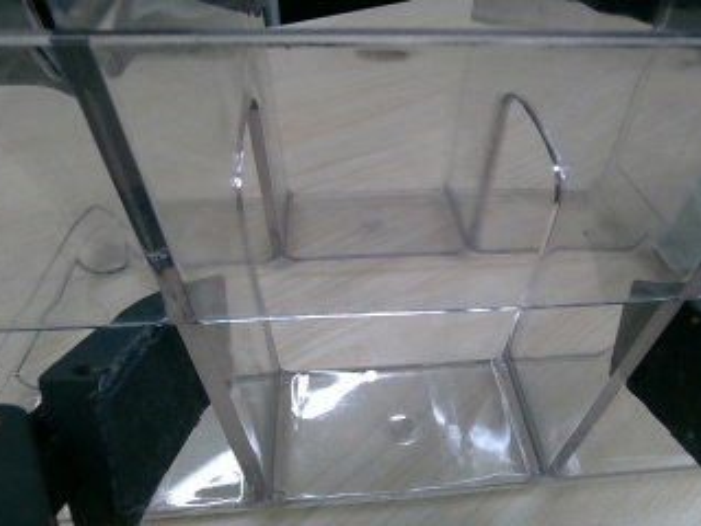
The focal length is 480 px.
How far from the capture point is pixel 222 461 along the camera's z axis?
0.14 m

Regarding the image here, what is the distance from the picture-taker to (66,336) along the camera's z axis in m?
0.18

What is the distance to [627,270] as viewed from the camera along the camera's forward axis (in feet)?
0.23

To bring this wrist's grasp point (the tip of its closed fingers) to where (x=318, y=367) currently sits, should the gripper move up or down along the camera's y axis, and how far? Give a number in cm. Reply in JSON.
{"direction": "down", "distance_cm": 2.9}

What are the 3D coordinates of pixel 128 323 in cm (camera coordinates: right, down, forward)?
(-3.3, 0.9, 7.2)

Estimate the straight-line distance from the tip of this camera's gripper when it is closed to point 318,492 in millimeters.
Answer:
68

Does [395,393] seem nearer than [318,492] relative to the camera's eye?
No

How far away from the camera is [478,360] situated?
0.550 feet

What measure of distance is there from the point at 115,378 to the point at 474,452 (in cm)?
11.2

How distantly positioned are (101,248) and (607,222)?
0.227ft

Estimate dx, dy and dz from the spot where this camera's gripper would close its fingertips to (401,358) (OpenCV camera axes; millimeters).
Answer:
(2, 27, 58)

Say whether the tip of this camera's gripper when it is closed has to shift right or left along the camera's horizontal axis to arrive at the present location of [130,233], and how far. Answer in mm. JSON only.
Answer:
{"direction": "left", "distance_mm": 45}

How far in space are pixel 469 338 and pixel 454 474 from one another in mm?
52

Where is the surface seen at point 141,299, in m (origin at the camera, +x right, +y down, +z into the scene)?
(-0.030, 0.005, 0.069)

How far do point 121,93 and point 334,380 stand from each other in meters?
0.13

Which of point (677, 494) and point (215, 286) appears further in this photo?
point (677, 494)

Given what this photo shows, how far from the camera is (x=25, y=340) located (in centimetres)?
18.1

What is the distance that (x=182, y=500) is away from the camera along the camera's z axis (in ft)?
0.45

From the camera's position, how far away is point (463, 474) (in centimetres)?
13.9

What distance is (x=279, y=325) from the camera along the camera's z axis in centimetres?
18.3

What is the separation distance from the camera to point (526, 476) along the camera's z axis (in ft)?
0.45

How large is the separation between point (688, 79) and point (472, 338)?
0.13 meters

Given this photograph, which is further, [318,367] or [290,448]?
[318,367]

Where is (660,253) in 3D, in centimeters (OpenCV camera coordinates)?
(4.6, -0.1, 6.7)

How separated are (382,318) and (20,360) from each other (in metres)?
0.13
